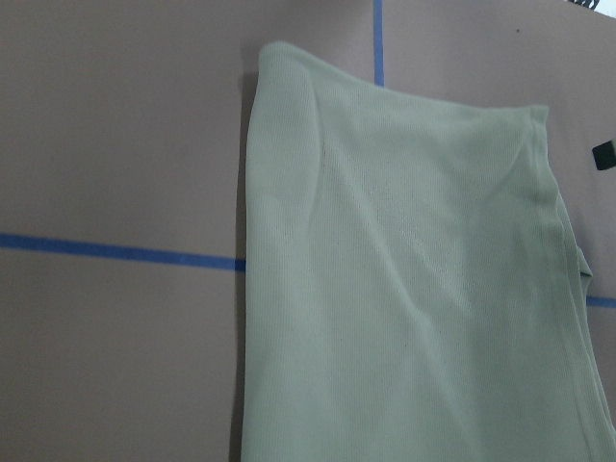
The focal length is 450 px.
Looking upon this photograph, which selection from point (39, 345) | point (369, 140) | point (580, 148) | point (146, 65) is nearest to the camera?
point (39, 345)

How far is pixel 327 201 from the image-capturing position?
37.9cm

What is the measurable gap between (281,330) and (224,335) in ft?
0.135

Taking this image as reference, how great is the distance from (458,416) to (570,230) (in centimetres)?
22.6

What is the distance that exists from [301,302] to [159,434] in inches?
5.16

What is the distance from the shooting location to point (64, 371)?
0.284 metres

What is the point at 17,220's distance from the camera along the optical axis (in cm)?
30.1

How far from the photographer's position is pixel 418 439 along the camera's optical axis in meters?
0.348

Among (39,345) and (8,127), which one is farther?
(8,127)

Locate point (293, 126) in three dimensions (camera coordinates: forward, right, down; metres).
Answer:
(0.388, -0.013, -0.093)

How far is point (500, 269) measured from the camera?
417mm

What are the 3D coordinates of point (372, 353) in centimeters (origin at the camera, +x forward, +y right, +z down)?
(35.4, 5.0, 9.5)

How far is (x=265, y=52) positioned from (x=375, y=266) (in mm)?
210

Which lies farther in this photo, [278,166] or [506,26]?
[506,26]

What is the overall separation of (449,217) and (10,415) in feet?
1.205

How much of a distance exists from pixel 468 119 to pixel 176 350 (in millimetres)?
358

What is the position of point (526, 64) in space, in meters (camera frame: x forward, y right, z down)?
(0.520, 0.254, -0.198)

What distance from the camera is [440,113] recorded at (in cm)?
45.3

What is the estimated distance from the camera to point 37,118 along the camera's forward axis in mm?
324

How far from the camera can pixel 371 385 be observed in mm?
347

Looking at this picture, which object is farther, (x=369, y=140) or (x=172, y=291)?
(x=369, y=140)

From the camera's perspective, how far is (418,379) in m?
0.360

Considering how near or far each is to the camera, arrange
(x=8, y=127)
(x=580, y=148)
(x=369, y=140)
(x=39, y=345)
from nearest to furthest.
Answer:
(x=39, y=345) → (x=8, y=127) → (x=369, y=140) → (x=580, y=148)
